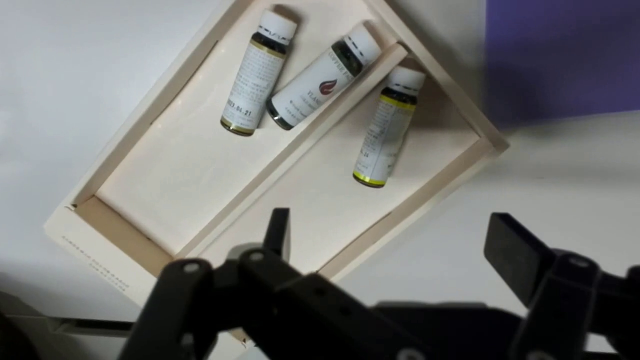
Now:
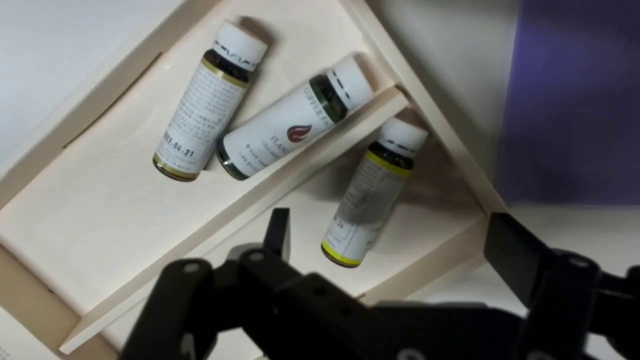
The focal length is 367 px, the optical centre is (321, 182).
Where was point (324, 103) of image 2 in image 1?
[344, 61]
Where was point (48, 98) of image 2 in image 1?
[135, 87]
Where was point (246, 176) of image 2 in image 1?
[291, 126]
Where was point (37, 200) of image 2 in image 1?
[134, 167]
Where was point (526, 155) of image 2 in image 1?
[505, 83]
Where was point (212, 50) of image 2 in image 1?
[257, 32]
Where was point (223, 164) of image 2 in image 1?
[274, 118]
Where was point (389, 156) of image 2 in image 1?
[398, 96]
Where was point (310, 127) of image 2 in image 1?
[335, 81]
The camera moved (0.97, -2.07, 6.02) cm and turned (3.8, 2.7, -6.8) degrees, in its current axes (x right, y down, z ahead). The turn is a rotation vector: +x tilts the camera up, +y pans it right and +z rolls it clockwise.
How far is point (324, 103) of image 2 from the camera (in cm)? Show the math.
Same point in image 1: (344, 61)
Lens distortion: small
With the camera's turn undone = (344, 61) rotated by (-3.8, -2.7, 6.8) degrees = (339, 90)
Parallax in x = 339 - 324 = 15 px
Pixels from centre = 339 - 321 = 18 px
Depth = (focal length * move right - pixels from centre * move ahead) / parallax = (367 * 0.97 - 18 * 6.02) / 15 = (355.99 - 108.36) / 15 = 247.63 / 15 = 16.5 cm
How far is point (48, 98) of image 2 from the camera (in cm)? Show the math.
Same point in image 1: (135, 87)
Lens distortion: small
With the camera's turn undone = (135, 87) rotated by (-3.8, -2.7, 6.8) degrees = (128, 88)
Parallax in x = 128 - 48 = 80 px
Pixels from centre = 128 - 321 = -193 px
Depth = (focal length * move right - pixels from centre * move ahead) / parallax = (367 * 0.97 - (-193) * 6.02) / 80 = (355.99 - (-1161.86)) / 80 = 1517.85 / 80 = 19.0 cm
